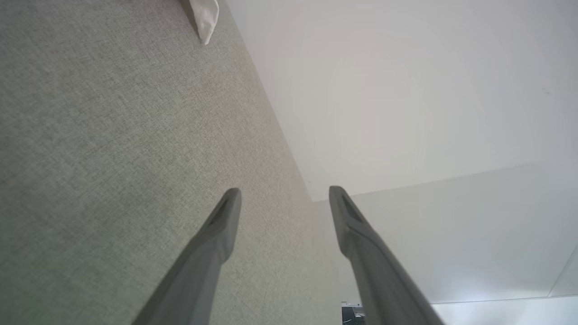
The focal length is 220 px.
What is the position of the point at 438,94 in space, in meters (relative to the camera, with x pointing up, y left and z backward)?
(0.157, -0.387, -0.566)

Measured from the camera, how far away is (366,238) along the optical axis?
0.247 ft

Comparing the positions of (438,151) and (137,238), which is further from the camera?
(438,151)

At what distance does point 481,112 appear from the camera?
570 millimetres

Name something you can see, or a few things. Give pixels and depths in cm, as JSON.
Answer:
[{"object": "shirt", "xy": [205, 18], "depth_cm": 21.6}]

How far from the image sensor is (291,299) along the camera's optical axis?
299mm

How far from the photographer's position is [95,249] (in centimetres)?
11.5

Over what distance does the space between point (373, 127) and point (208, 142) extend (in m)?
0.550

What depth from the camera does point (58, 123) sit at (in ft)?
0.357

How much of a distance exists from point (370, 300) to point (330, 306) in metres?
0.499

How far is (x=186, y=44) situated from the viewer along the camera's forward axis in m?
0.211

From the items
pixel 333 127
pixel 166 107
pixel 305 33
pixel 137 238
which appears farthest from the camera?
pixel 333 127

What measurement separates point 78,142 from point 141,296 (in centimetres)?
9.7

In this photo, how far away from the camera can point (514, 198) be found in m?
0.713

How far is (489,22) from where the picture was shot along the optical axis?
17.49 inches

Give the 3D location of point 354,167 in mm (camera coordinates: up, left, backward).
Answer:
(-41, -223, -748)

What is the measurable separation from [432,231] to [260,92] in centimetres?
89.3

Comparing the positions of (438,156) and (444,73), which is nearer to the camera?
(444,73)
